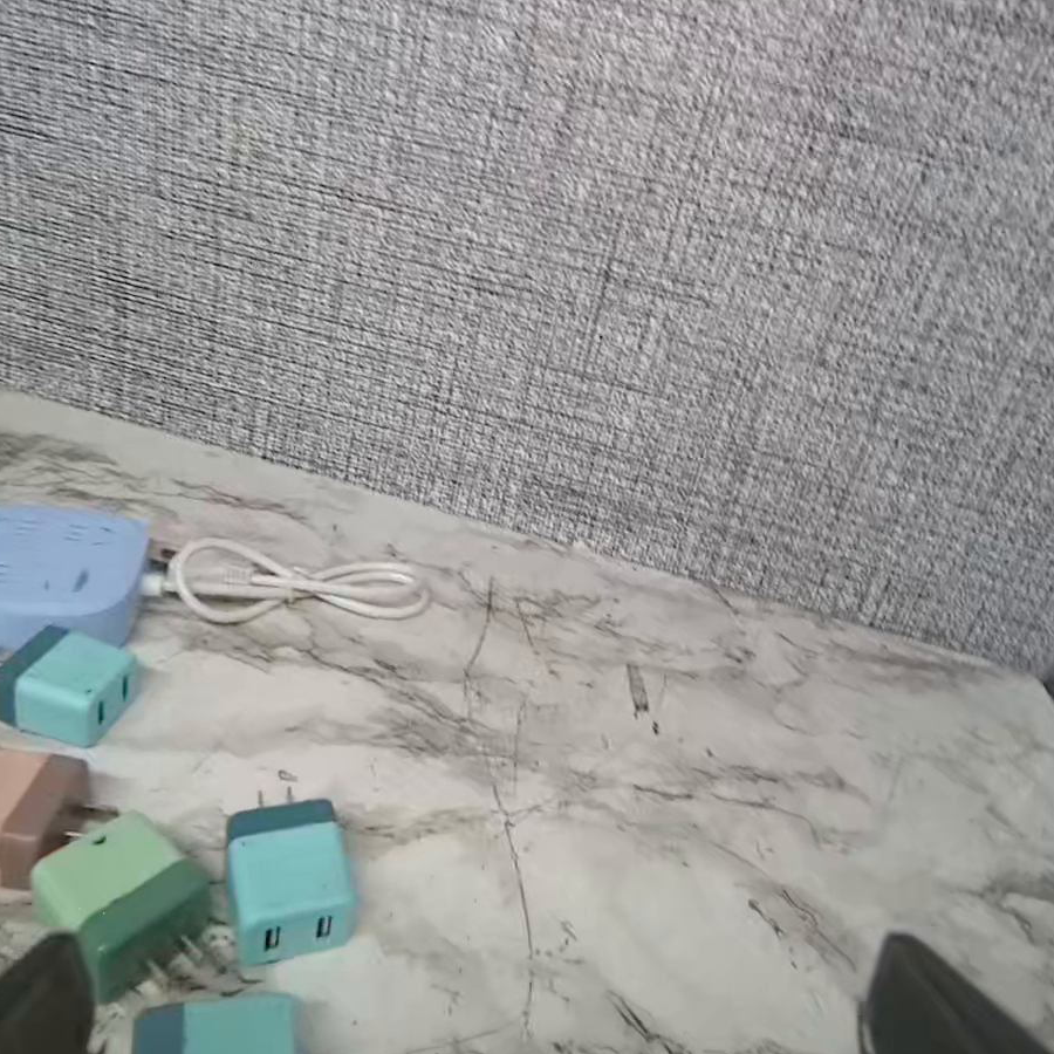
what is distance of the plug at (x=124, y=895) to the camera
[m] 0.259 m
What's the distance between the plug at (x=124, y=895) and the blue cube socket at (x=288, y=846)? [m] 0.055 m
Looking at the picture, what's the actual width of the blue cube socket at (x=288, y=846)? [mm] 42 mm
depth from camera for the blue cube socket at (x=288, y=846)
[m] 0.287 m
